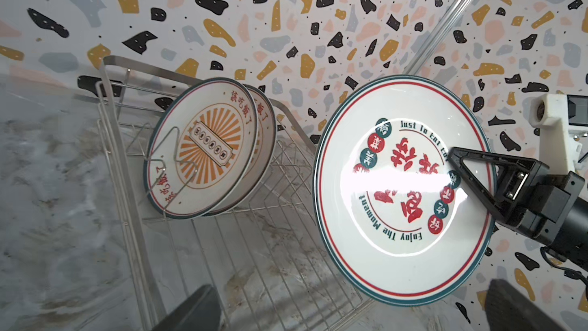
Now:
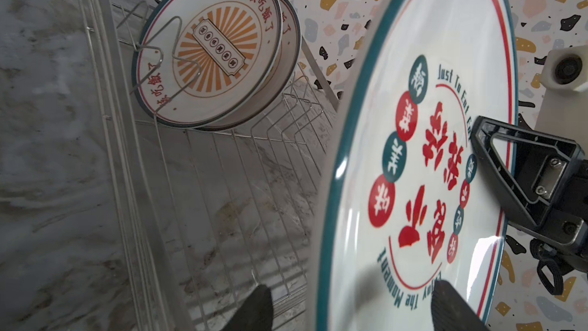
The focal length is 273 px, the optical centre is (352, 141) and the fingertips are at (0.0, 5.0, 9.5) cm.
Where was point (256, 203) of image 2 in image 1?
[259, 270]
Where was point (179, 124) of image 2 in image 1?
[184, 216]
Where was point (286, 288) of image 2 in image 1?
out of view
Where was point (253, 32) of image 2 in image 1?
[237, 126]
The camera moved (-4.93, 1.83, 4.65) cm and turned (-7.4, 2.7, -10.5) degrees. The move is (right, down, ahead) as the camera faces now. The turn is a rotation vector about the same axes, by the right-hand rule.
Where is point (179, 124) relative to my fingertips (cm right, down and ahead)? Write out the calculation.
Same point in image 1: (184, 216)
Lens distortion: small, but non-square pixels can throw off triangulation
Depth by eye ~ 25.7 cm
Right of the camera = (x - centre x) * depth / focal length = (179 - 352) * 25.7 / 273 = -16.3 cm
Down from the camera = (y - centre y) * depth / focal length = (124 - 141) * 25.7 / 273 = -1.6 cm
Offset = (right, down, depth) - fingertips = (-16.3, -1.6, 25.7) - (0.0, 5.0, 9.5) = (-16.3, -6.6, 16.2) cm
If I closed now, would that point be between the fingertips? no
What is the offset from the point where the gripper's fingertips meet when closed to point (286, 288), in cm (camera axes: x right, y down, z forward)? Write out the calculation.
Same point in image 1: out of view, so can't triangulate
Depth by eye ~ 29.9 cm
Right of the camera ~ -7.1 cm
Down from the camera ~ 15.0 cm
Offset = (right, down, depth) - fingertips = (-7.1, 15.0, 29.9) - (0.0, 5.0, 9.5) = (-7.1, 10.0, 20.4) cm
If I closed now, would that point be between the fingertips? no
